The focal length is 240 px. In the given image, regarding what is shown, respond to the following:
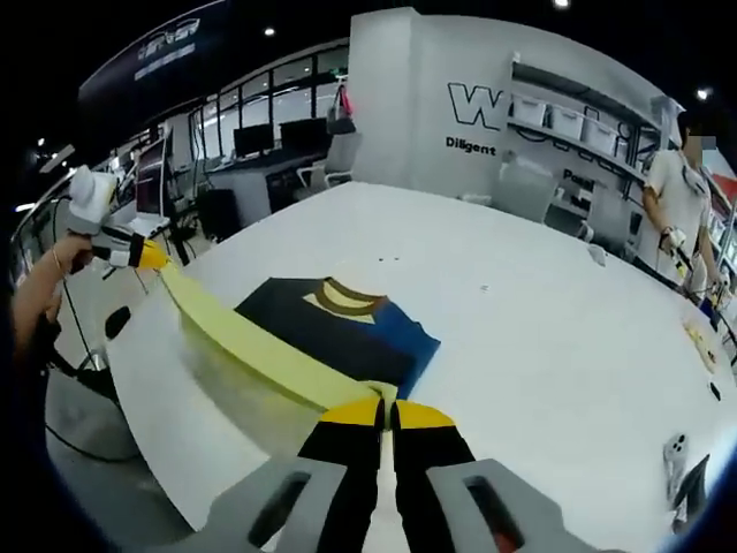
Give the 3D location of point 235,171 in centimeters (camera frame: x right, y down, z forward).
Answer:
(-142.9, -113.5, 184.1)

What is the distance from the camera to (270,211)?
1.996 m

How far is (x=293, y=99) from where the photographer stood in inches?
111.28

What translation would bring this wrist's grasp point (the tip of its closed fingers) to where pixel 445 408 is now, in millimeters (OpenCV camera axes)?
(67, 95, 143)

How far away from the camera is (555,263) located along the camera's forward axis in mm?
576

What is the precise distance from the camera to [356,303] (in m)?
0.411

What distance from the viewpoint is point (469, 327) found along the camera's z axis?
38.1cm

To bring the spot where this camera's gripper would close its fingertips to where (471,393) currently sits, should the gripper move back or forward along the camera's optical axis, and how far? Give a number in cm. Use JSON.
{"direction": "forward", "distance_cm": 15.8}

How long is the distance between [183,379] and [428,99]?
281.1 centimetres

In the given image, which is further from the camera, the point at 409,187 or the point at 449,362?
the point at 409,187

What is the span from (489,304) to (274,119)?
175.39 inches

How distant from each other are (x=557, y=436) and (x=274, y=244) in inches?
27.96

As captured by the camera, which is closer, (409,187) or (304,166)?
(304,166)

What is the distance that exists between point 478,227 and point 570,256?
1.119 ft

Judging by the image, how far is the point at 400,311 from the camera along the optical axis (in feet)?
1.308

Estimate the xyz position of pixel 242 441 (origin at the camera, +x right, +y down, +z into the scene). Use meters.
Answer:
(-0.169, 0.185, 0.212)

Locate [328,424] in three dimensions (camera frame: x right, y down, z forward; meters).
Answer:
(-0.021, 0.053, 0.082)

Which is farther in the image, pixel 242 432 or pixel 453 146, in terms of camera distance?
pixel 453 146

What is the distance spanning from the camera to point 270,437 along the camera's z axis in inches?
8.78

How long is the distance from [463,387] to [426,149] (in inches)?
102.40

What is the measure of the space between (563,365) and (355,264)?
454 mm

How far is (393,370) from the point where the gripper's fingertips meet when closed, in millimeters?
185

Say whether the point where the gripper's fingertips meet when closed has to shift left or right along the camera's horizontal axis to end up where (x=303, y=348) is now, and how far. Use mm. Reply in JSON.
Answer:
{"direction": "left", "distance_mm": 126}

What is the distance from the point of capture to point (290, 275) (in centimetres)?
47.9

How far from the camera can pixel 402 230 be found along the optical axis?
2.173 feet

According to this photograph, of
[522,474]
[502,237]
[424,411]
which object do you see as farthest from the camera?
[502,237]

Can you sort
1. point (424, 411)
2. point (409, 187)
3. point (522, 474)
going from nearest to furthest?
point (424, 411) → point (522, 474) → point (409, 187)
